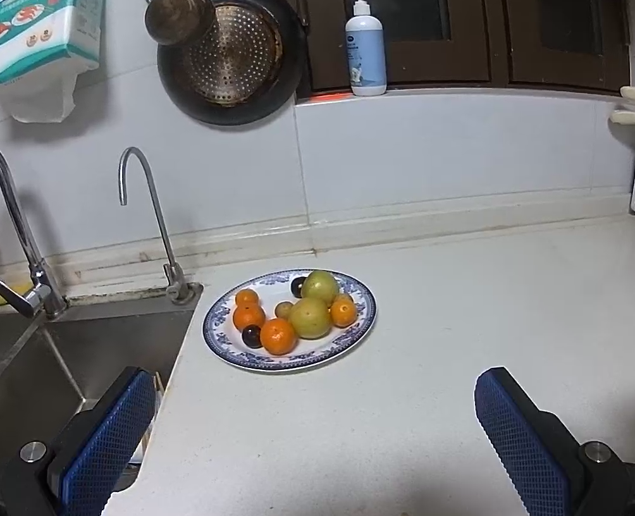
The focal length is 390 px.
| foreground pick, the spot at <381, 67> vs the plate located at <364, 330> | plate located at <364, 330> |
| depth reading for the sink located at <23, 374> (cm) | 49.8 |
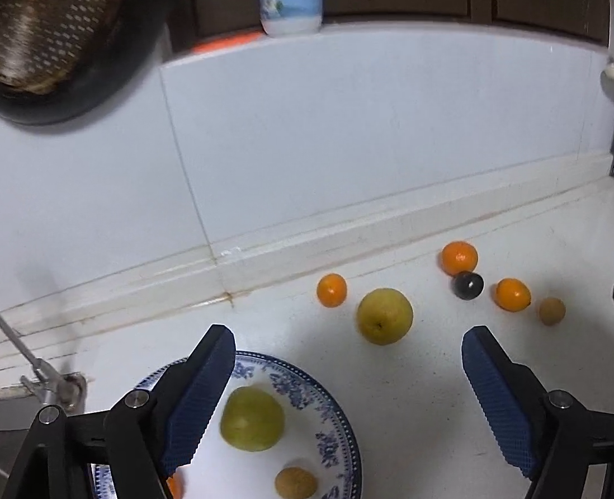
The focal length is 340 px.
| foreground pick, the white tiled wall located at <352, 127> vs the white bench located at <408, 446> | white bench |
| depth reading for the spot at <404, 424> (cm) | 23.1 |
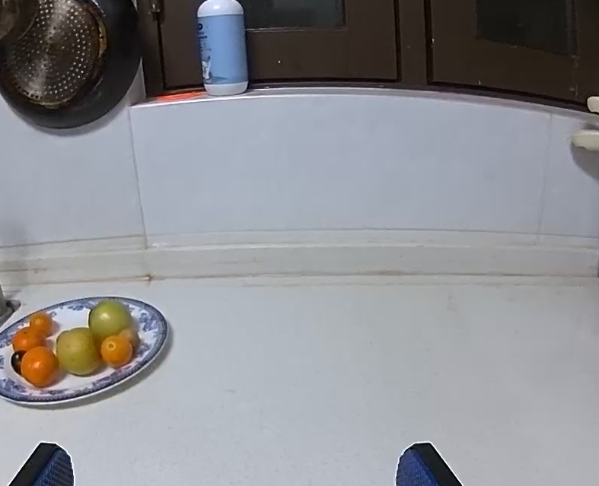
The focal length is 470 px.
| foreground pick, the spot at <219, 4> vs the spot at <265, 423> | spot at <265, 423> |
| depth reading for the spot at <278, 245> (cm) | 64.5 |
